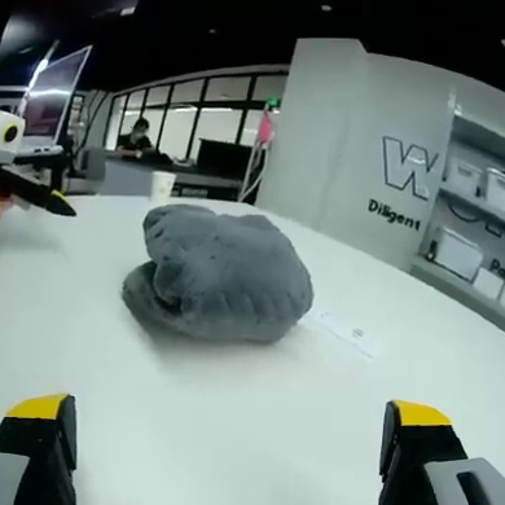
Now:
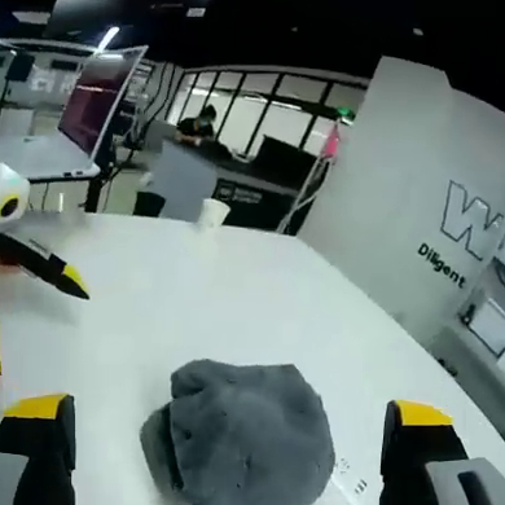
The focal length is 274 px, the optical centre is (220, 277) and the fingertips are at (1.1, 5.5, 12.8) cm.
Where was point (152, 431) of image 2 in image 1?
[135, 283]
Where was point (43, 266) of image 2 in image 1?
[34, 192]
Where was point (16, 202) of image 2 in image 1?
[15, 130]
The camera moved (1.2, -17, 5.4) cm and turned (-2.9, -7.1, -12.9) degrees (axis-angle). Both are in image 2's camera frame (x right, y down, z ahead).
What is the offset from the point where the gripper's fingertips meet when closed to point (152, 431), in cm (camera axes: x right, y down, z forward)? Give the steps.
In image 1: (135, 283)
Lens distortion: too large to triangulate
Depth: about 22.1 cm
Right of the camera: about -6.4 cm
Down from the camera: about 14.5 cm
From the fingertips = (right, down, depth) - fingertips = (-6.4, 14.5, 22.1) - (1.1, 5.5, 12.8) = (-7.5, 9.0, 9.3) cm
Between the fingers? no
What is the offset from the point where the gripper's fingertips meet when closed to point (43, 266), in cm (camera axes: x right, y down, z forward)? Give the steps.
In image 1: (34, 192)
Lens distortion: too large to triangulate
Depth: about 26.8 cm
Right of the camera: about -20.5 cm
Down from the camera: about -1.3 cm
From the fingertips = (right, down, depth) - fingertips = (-20.5, -1.3, 26.8) - (1.1, 5.5, 12.8) = (-21.6, -6.8, 14.0) cm
Between the fingers? no
